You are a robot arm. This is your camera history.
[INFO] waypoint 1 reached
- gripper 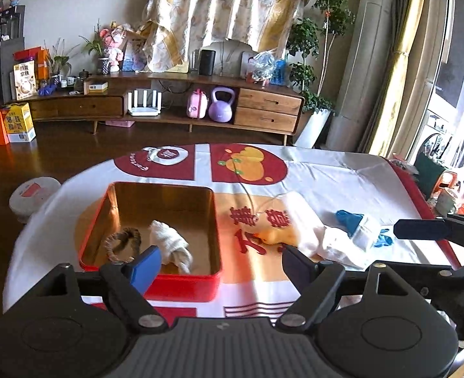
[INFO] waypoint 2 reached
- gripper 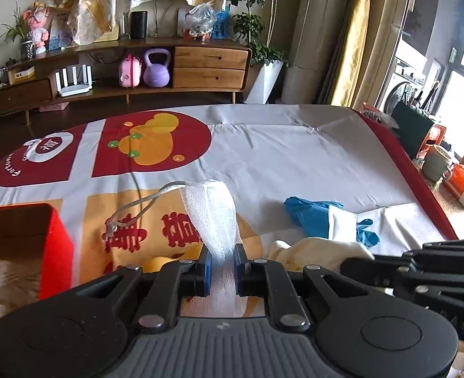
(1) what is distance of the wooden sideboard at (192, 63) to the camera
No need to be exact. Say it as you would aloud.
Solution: Five feet
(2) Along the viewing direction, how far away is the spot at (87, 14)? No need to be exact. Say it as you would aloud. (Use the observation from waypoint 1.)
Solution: Four feet
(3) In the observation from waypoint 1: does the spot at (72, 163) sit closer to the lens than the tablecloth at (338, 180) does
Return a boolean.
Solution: False
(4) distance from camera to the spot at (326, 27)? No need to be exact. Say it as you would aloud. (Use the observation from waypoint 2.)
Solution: Four feet
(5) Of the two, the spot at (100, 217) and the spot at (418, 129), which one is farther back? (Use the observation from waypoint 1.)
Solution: The spot at (418, 129)
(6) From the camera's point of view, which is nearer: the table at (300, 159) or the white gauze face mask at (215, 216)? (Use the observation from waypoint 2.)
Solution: The white gauze face mask
